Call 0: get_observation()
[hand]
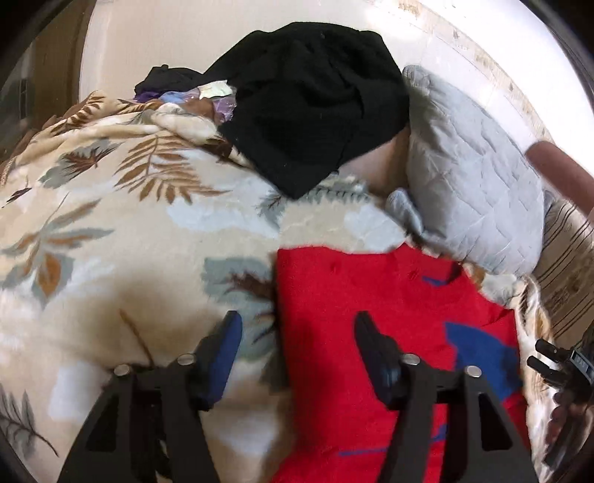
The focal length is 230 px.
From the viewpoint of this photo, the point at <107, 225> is 0.157 metres away.
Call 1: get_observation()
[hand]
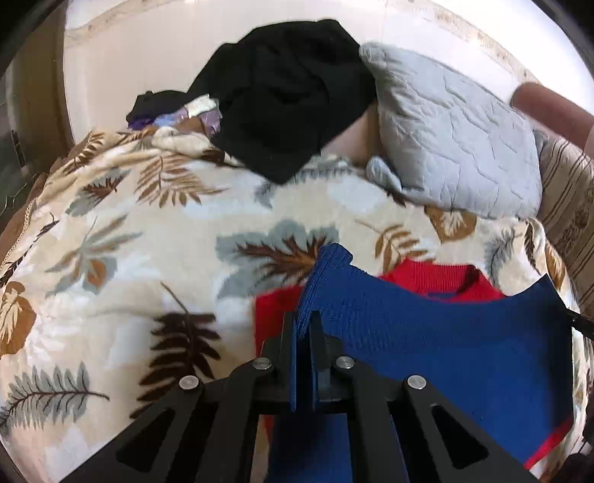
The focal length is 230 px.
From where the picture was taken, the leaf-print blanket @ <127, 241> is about 0.227 metres away.
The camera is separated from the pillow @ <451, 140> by 0.330 metres.
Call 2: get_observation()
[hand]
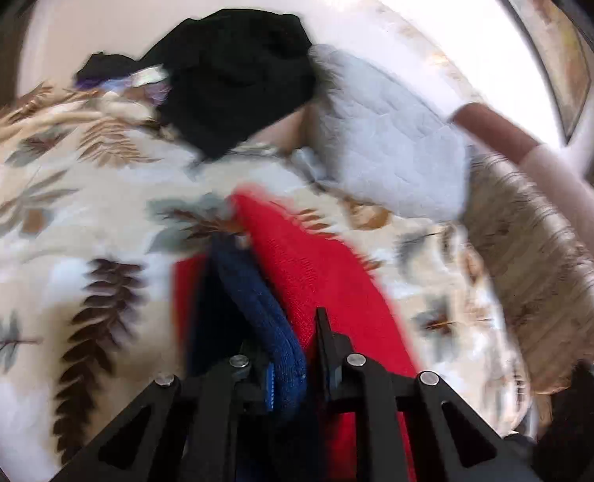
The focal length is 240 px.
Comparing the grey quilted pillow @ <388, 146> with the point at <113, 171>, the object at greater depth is the grey quilted pillow @ <388, 146>.
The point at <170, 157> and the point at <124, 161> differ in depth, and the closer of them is the point at <124, 161>.
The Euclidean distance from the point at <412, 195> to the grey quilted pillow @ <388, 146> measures 0.129 metres.
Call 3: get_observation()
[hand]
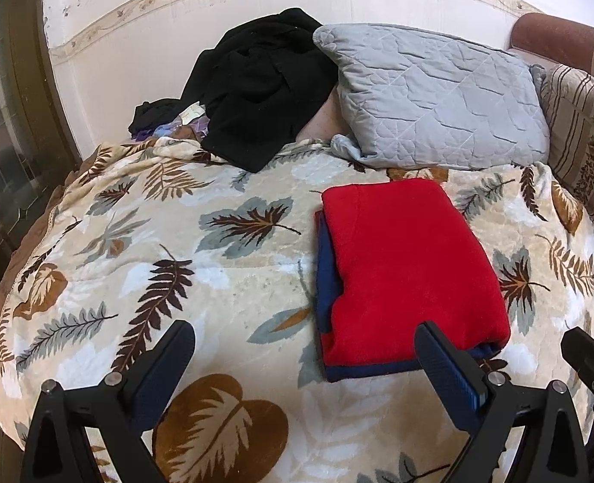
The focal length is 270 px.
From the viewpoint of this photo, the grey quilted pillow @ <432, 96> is 0.417 metres away.
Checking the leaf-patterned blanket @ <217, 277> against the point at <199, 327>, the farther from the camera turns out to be the leaf-patterned blanket @ <217, 277>.
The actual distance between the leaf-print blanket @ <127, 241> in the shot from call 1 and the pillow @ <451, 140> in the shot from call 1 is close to 0.529 metres.
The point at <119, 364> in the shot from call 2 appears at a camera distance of 0.126 metres.
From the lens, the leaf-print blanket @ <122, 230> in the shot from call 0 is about 0.161 metres away.
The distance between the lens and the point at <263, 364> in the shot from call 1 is 0.073 metres.
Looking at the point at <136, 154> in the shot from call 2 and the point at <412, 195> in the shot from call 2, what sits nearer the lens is the point at <136, 154> in the shot from call 2.
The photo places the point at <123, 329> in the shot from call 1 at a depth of 0.143 metres.
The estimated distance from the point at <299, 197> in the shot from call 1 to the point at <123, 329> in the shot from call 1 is 0.279 metres.
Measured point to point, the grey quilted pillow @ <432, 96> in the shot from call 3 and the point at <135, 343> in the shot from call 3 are 0.629 metres apart.
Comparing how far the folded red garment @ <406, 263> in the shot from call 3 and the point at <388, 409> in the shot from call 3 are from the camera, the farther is the folded red garment @ <406, 263> in the shot from call 3.
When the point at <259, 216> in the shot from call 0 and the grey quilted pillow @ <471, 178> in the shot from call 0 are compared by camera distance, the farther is the grey quilted pillow @ <471, 178> in the shot from call 0.
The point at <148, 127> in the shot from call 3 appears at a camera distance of 0.690 metres.
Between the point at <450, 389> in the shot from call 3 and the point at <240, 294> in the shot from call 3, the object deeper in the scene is the point at <240, 294> in the shot from call 3.
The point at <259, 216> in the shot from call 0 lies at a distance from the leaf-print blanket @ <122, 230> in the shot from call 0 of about 0.144 metres.
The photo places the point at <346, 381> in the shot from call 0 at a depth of 0.123 metres.
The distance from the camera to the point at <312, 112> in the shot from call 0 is 0.298 metres.
